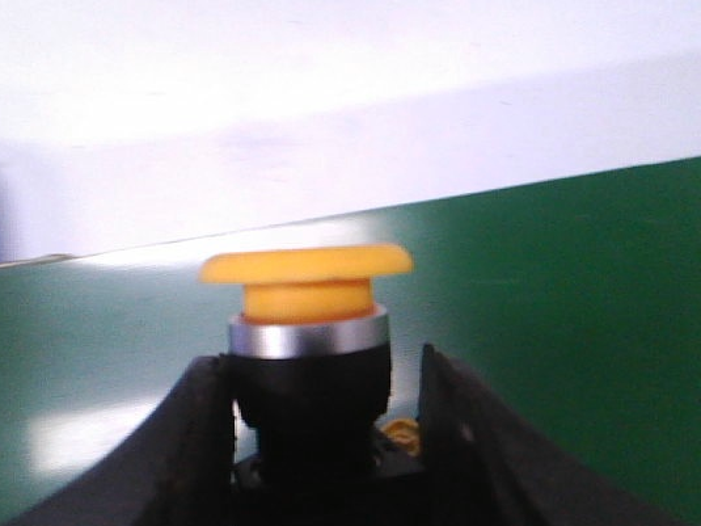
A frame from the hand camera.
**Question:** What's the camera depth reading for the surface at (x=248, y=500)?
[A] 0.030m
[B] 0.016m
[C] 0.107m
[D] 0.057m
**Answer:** C

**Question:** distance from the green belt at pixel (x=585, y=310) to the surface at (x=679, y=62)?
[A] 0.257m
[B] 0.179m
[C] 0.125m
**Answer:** B

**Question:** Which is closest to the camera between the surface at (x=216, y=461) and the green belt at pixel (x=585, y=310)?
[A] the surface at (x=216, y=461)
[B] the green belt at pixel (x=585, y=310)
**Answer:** A

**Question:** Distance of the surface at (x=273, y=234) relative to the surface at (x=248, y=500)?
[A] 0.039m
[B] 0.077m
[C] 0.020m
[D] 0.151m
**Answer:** D

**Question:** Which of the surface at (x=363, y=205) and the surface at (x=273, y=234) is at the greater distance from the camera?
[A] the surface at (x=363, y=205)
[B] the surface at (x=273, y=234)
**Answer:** A

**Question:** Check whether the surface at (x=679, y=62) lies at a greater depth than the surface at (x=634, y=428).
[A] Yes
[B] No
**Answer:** A

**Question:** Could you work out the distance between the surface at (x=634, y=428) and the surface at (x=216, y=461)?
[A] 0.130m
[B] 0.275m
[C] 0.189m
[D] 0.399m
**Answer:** C

